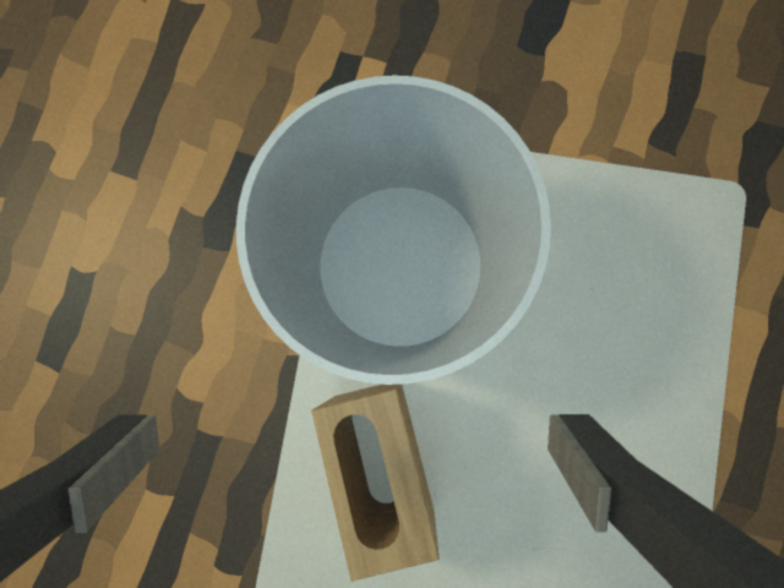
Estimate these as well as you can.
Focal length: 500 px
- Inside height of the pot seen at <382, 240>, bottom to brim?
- 8.4cm.
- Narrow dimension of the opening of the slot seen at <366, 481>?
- 1.7cm.
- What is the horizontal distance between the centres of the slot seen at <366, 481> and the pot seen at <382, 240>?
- 9.2cm.
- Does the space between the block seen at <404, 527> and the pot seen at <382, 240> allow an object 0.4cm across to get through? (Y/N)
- Y.
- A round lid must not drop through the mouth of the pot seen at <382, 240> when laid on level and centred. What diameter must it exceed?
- 9.9cm.
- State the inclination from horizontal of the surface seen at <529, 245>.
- 85 deg.
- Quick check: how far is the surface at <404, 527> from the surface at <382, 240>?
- 13.1cm.
